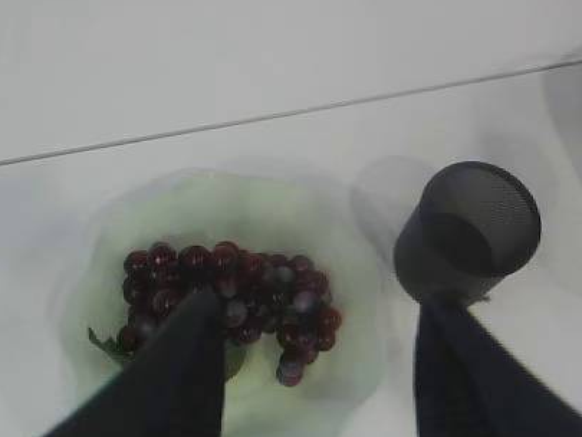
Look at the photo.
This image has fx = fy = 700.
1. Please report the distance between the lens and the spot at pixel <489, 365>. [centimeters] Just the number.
9.4
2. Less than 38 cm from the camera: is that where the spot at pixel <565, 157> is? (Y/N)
N.
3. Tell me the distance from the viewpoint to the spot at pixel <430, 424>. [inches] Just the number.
4.4
